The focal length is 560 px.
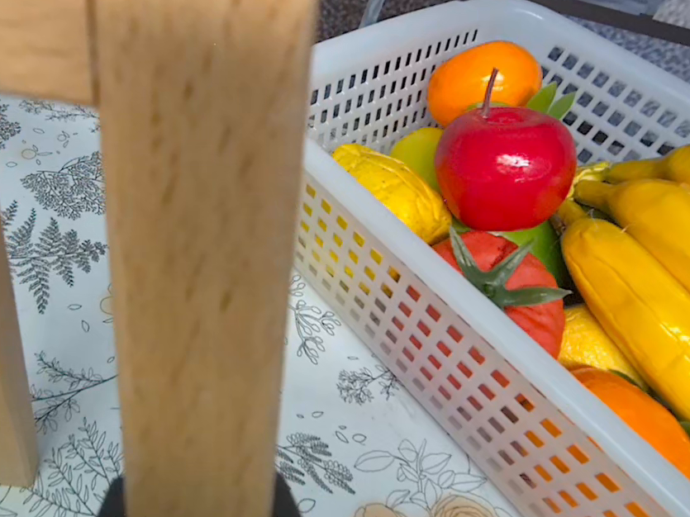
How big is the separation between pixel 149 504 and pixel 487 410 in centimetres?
21.2

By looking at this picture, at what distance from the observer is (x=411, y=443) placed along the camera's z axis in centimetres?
29.9

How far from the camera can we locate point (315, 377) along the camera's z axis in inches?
11.82

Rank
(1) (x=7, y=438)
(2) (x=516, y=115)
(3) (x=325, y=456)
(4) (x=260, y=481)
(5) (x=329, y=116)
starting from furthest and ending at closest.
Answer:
(5) (x=329, y=116), (2) (x=516, y=115), (3) (x=325, y=456), (1) (x=7, y=438), (4) (x=260, y=481)

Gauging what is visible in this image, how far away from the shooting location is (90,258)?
0.288m

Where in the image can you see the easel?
(200, 121)

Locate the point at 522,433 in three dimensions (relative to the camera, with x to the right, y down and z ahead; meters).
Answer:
(0.064, 0.061, 0.252)

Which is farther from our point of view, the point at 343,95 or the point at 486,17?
the point at 486,17

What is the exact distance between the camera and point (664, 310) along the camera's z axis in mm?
285

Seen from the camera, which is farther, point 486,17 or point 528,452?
point 486,17

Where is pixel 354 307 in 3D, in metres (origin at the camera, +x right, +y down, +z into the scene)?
(0.001, 0.023, 0.305)

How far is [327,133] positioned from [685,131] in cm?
22.3

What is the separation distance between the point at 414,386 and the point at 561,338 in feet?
0.221

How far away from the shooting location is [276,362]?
6.3cm

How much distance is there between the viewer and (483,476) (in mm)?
305

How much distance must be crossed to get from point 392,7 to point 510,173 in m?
0.212

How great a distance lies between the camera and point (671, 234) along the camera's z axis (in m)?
0.291

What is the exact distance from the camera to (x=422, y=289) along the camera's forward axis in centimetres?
24.8
